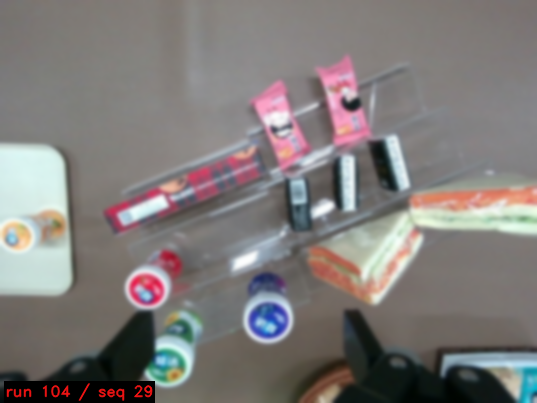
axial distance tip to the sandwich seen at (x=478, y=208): 21.7 cm
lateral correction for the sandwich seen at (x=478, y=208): Right
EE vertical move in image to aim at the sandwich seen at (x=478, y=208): Up
